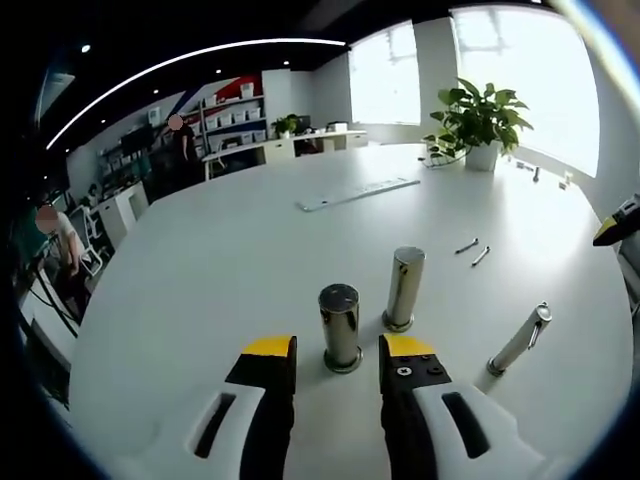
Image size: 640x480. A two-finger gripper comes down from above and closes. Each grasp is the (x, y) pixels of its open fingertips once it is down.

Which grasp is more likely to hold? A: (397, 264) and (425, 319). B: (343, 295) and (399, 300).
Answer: A

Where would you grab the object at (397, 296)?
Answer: [[366, 281], [438, 301]]

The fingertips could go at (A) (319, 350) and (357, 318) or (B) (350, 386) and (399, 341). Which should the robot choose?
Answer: A

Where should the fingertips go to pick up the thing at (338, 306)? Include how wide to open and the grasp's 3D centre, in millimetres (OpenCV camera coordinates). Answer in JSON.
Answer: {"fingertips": [[312, 351], [359, 314]], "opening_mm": 37, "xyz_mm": [2, 51, 115]}

